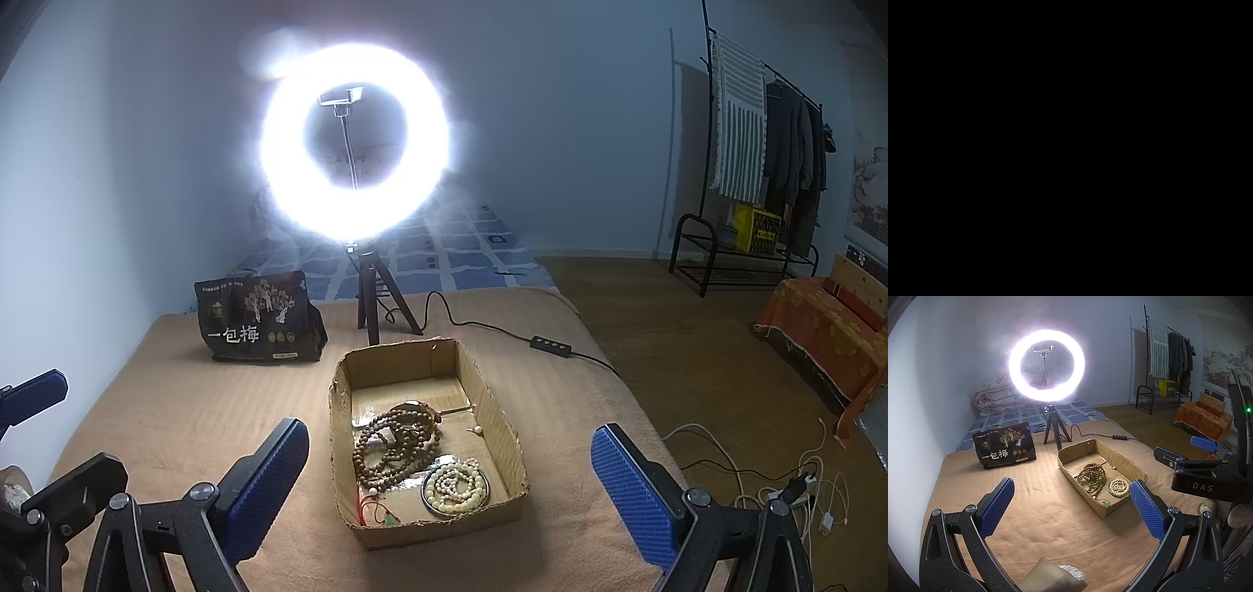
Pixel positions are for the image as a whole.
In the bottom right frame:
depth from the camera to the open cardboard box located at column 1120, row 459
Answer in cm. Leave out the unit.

43.8

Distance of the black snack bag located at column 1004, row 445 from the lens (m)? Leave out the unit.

0.492

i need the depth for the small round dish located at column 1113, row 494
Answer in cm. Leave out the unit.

36.6

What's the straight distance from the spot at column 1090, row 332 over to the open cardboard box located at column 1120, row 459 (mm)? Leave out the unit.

1818

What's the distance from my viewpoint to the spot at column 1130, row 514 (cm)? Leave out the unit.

31.0

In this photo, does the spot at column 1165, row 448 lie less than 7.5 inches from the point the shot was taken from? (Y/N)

Y

